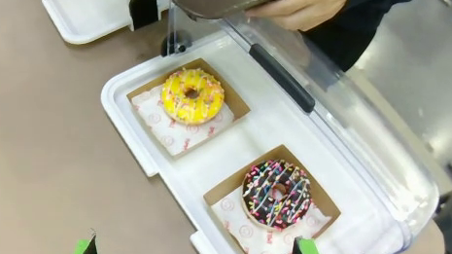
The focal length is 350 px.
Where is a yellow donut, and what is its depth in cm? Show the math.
Pixel: (192, 95)
Endpoints: (161, 96), (223, 96)
Size in pixels = 223 - 161 = 62 px
Real size ~ 9.2 cm
Distance from the camera = focal length * real size / size in pixels = 350 * 9.2 / 62 = 51.9 cm
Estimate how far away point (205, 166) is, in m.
0.502
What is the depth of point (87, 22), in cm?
63.8
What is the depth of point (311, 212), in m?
0.462
